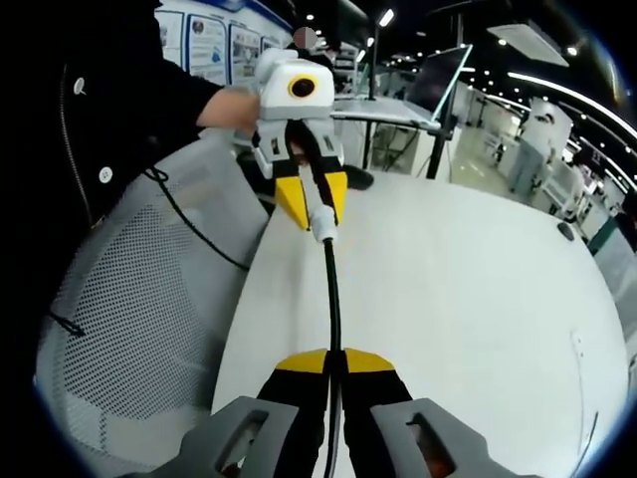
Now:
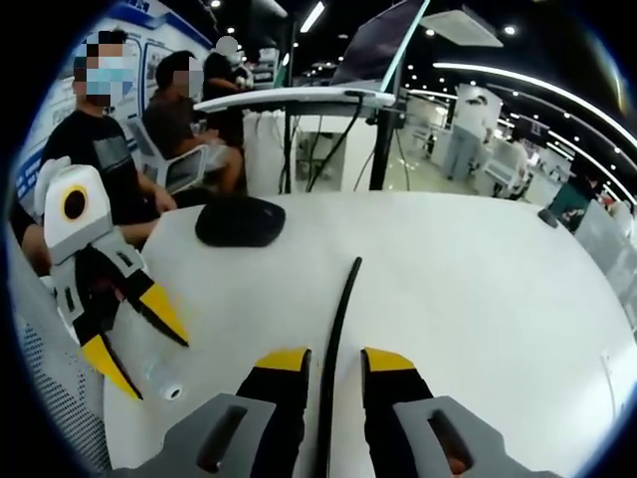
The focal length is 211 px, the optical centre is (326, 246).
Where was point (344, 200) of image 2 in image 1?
[409, 182]
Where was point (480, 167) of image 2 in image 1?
[540, 185]
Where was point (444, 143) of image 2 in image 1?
[512, 155]
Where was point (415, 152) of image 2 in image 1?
[484, 159]
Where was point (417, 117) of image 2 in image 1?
[490, 123]
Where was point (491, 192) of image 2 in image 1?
[546, 212]
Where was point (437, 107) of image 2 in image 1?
[512, 116]
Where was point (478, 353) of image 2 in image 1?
[452, 254]
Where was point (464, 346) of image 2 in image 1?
[445, 248]
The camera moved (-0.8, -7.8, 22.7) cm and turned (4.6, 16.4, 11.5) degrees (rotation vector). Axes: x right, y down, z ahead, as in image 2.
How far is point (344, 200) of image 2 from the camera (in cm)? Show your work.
Same point in image 1: (409, 182)
Lens distortion: too large to triangulate
Estimated depth: about 28.7 cm
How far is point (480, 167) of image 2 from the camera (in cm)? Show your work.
Same point in image 1: (540, 185)
Lens distortion: too large to triangulate
Estimated depth: about 219.3 cm
